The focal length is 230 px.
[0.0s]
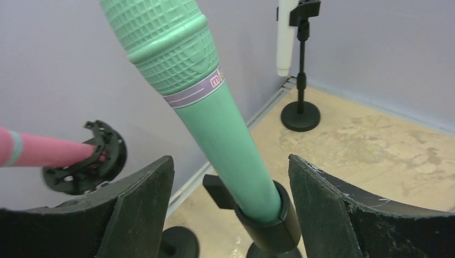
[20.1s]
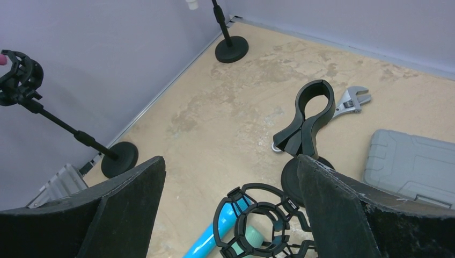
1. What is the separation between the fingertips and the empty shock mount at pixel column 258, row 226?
Around 351 millimeters
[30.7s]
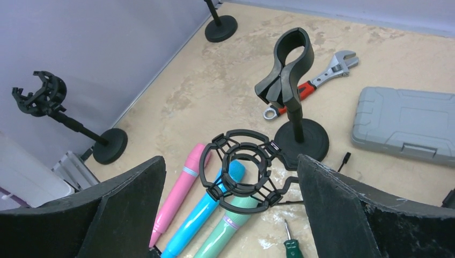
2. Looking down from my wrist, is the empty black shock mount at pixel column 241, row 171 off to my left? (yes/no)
No
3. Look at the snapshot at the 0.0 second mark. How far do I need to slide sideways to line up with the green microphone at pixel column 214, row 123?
Left by 8 millimeters
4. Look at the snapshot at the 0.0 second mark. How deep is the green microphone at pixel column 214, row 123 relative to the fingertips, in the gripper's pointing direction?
Around 14 millimeters
